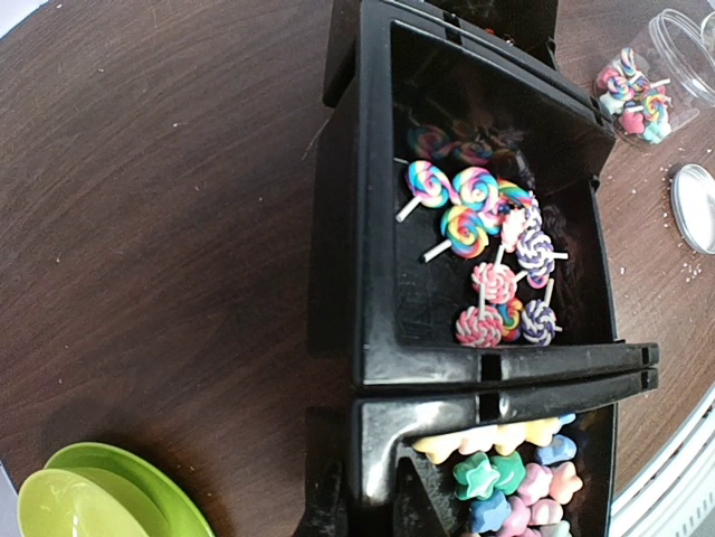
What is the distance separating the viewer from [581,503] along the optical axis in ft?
0.527

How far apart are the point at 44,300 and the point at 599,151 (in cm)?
36.6

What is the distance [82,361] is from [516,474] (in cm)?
27.4

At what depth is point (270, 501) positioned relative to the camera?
0.202 meters

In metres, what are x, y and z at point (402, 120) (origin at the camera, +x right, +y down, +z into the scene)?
(0.016, -0.070, 0.155)

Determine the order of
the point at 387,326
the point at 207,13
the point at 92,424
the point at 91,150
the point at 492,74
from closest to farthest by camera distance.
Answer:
the point at 387,326 → the point at 492,74 → the point at 92,424 → the point at 91,150 → the point at 207,13

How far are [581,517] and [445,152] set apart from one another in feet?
0.699

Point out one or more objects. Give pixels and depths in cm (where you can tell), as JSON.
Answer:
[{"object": "black three-part tray", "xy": [336, 224]}, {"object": "candies", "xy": [631, 90], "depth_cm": 22.3}]

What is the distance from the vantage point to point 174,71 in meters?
0.233

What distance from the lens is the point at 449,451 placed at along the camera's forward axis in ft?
0.480

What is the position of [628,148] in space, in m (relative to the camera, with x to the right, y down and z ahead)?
(0.228, -0.114, 0.260)

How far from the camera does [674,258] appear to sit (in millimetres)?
250

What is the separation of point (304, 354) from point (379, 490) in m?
0.150

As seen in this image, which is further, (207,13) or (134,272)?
(207,13)

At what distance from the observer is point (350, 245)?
81 mm

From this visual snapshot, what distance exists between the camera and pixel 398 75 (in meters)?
0.129

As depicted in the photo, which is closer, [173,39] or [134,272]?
[134,272]

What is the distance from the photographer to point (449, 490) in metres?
0.154
